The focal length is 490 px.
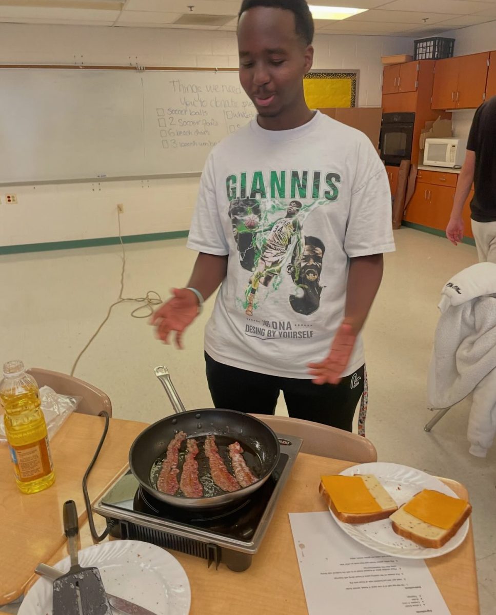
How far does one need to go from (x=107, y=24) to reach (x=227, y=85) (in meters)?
1.42

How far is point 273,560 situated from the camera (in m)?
0.77

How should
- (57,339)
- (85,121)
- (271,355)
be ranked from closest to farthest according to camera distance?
(271,355) < (57,339) < (85,121)

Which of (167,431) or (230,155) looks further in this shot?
(230,155)

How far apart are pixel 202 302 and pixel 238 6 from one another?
4134mm

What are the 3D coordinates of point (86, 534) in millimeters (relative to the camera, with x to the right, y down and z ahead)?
(-282, 398, 850)

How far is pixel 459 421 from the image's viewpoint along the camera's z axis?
2.36 metres

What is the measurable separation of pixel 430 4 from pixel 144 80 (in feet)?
9.70

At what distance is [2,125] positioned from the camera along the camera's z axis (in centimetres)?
495

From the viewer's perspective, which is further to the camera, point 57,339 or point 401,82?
point 401,82

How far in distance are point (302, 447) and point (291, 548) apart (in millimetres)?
351

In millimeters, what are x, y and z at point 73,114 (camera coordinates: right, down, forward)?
(-1855, -2054, 5156)

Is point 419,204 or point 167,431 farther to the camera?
point 419,204

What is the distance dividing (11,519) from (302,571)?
1.75ft

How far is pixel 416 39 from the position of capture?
6.26 m

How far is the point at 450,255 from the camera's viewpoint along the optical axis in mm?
5094

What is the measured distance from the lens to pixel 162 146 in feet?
18.3

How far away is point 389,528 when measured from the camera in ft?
2.66

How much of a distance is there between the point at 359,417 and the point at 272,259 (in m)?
0.55

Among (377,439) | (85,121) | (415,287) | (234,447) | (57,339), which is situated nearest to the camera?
(234,447)

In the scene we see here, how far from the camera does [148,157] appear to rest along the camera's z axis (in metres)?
5.57

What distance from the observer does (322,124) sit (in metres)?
1.12

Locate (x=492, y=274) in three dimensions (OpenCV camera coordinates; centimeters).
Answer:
(88, -12, 175)
